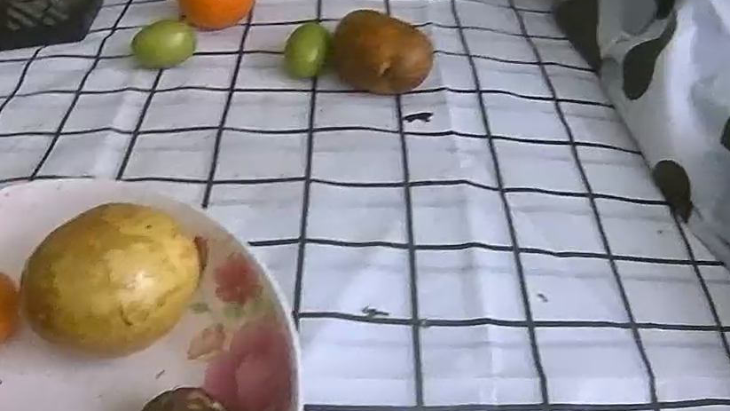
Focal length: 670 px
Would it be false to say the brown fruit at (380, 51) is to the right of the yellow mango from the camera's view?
No
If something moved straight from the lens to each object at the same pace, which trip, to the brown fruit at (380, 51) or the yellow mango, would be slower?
The brown fruit
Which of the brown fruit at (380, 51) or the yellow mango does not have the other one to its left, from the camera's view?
The yellow mango
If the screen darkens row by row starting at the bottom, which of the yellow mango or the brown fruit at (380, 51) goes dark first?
The yellow mango
